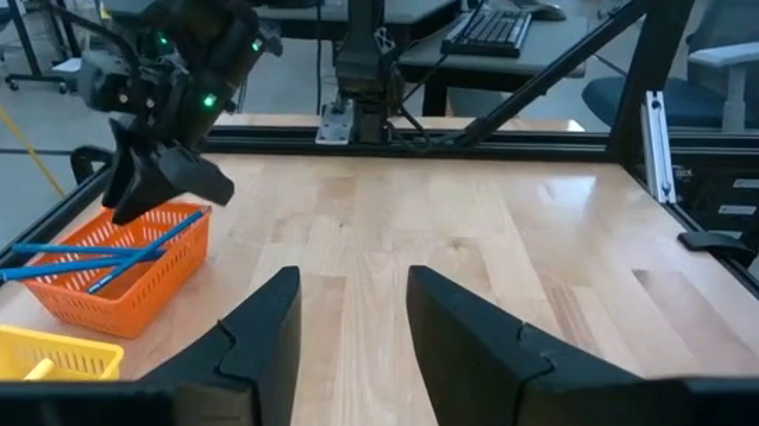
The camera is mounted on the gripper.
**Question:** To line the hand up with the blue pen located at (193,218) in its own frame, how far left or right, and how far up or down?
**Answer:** 13.5 cm to the left; 10.7 cm down.

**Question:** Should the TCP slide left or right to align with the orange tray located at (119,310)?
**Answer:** Left.

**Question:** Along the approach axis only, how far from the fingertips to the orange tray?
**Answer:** 20.7 cm.

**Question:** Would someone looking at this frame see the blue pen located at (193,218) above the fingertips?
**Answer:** Yes.

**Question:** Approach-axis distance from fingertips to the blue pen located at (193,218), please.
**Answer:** 32.8 cm.

